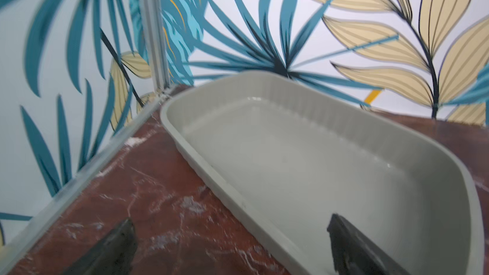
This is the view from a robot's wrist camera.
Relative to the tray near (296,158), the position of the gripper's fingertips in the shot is lower.
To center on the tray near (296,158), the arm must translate right.
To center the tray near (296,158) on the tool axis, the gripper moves 0.10m right and 0.11m down.
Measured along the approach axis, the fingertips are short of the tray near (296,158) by 0.19m.
